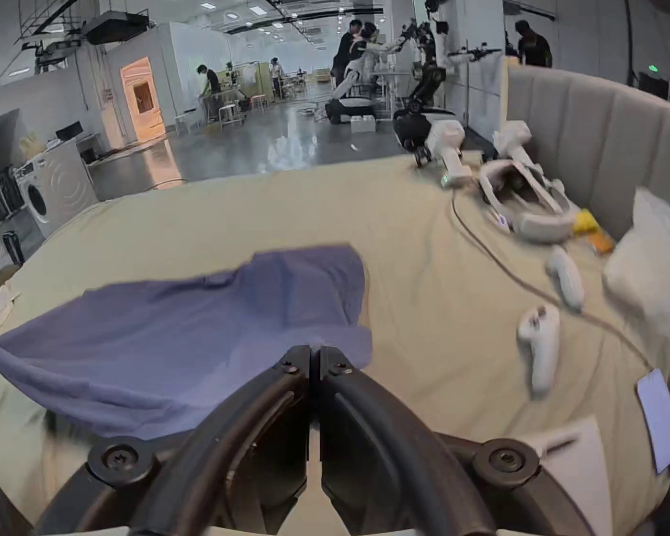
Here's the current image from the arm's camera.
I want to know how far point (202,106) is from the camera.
512.2 centimetres
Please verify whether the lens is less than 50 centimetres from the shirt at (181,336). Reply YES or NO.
YES
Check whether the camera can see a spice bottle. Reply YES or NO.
NO
